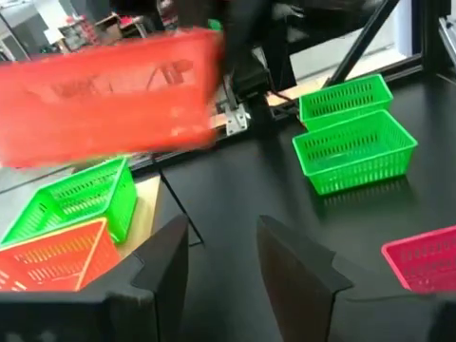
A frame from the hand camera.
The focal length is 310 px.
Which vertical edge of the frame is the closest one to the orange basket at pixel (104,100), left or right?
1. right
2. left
2.

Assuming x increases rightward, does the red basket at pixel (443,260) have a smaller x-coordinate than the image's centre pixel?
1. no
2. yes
1.

